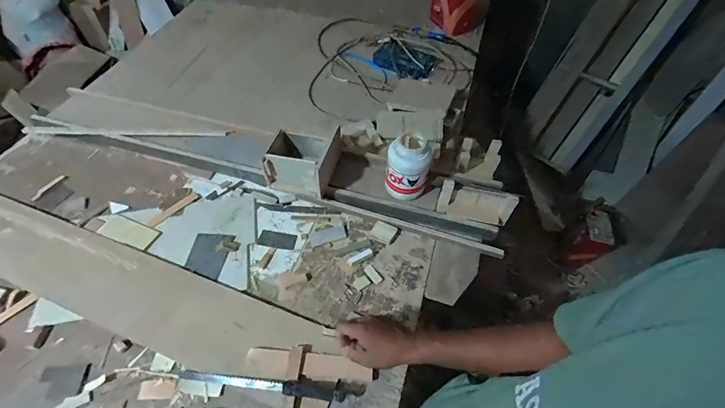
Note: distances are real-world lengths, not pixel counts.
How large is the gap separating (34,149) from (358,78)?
98.2 centimetres

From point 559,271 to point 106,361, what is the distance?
171.1 centimetres

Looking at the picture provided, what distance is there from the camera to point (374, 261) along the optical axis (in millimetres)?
796

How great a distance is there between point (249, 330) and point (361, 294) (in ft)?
0.76

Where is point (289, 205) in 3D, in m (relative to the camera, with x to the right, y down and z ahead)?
(-0.184, 0.004, 0.894)

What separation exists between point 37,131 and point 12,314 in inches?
23.43

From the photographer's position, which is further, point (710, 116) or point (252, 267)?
point (710, 116)

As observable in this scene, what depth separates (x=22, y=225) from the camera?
33.01 inches

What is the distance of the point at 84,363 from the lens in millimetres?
670

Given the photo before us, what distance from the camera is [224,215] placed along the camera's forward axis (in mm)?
871

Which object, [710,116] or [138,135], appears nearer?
[138,135]

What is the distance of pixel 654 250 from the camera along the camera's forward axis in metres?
1.59

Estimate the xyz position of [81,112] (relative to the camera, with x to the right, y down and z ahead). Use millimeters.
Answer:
(-849, -277, 1073)

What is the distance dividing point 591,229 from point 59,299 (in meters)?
1.84

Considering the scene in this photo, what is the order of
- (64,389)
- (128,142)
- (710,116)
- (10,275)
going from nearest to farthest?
(64,389)
(10,275)
(128,142)
(710,116)

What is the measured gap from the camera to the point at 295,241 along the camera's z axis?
828 mm

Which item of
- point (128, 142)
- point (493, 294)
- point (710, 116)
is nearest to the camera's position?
point (128, 142)

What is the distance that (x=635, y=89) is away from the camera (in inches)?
65.10

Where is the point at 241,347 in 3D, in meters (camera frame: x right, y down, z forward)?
(-0.228, 0.272, 0.670)

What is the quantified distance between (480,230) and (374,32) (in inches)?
36.26

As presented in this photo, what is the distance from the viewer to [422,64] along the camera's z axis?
1230 millimetres

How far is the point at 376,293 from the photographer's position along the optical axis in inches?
29.53
